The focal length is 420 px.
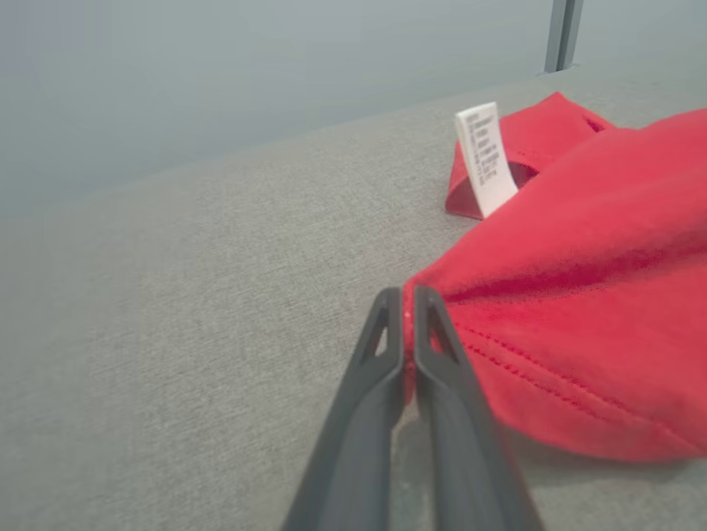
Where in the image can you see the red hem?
(409, 319)

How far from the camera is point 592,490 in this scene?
12.1 cm

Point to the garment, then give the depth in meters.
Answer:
[639,234], 0.110 meters

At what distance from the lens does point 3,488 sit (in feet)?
0.51

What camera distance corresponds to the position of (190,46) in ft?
1.68

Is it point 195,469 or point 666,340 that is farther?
point 195,469

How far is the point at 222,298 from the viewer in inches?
7.97

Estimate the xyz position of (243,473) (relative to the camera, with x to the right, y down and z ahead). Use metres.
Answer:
(-0.034, 0.066, 0.144)

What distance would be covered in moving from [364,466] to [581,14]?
2.632 ft

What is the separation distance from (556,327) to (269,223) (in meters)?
0.17

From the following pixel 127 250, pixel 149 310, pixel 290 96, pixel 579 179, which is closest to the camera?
pixel 579 179

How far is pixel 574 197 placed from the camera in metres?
0.13

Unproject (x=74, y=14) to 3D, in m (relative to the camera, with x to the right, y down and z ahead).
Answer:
(-0.294, -0.264, 0.461)

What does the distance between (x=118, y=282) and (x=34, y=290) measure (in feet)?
0.15

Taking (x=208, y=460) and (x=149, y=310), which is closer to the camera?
(x=208, y=460)

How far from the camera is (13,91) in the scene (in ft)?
1.62

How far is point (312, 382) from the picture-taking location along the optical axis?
0.532ft

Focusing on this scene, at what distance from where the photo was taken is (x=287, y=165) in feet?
0.98

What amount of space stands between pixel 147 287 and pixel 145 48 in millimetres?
408

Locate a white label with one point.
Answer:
[485, 157]
